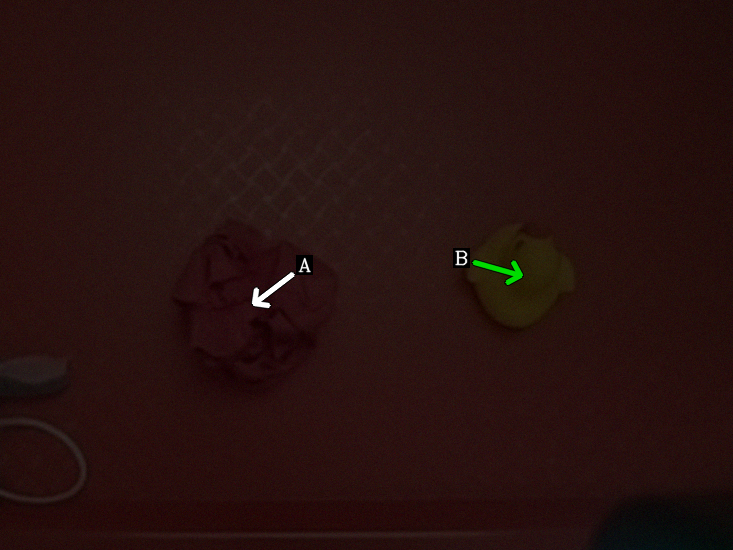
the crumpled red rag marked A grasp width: 47 mm
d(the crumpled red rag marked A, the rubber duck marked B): 93 mm
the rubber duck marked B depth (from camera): 286 mm
